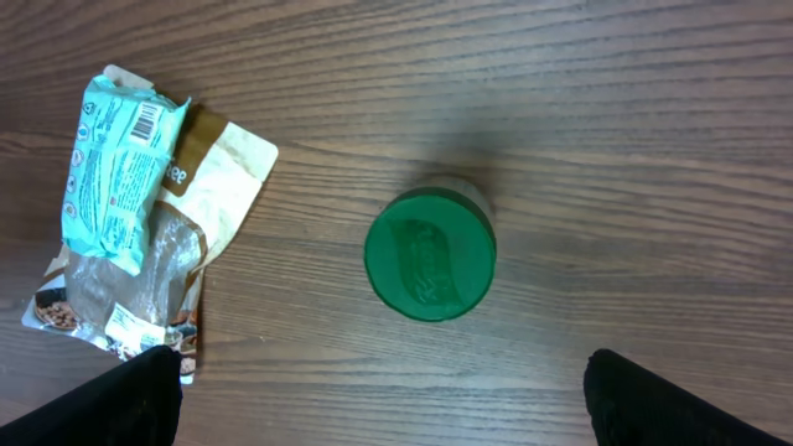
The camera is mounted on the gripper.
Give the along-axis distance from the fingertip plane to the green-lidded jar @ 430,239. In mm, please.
100 mm
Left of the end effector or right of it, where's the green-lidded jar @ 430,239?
right
